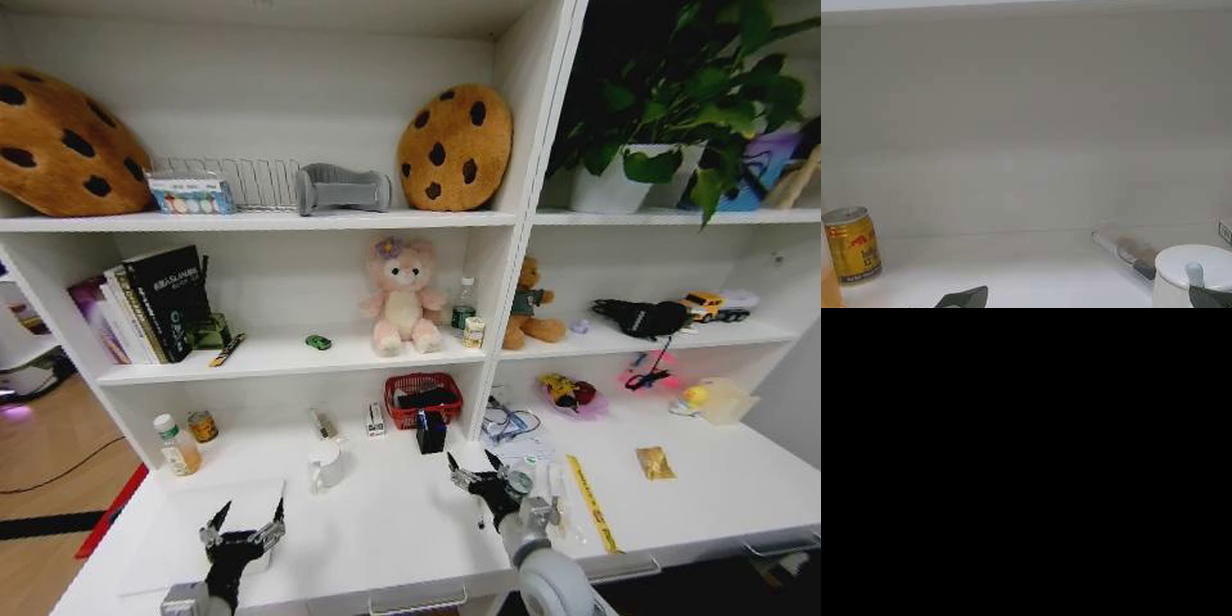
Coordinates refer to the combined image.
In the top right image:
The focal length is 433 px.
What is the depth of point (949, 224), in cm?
70.9
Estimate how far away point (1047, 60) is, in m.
0.625
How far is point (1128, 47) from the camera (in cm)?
62.1
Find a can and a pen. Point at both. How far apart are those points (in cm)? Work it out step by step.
Can: at (852, 245), depth ≈ 55.4 cm
Pen: at (1120, 249), depth ≈ 60.6 cm
Gap in the image plane ≈ 35.3 cm
Depth gap = 60.6 - 55.4 = 5.2 cm
Straight-line distance = √(gap in the image plane² + depth gap²) = √(35.3² + 5.2²) = 35.7 cm
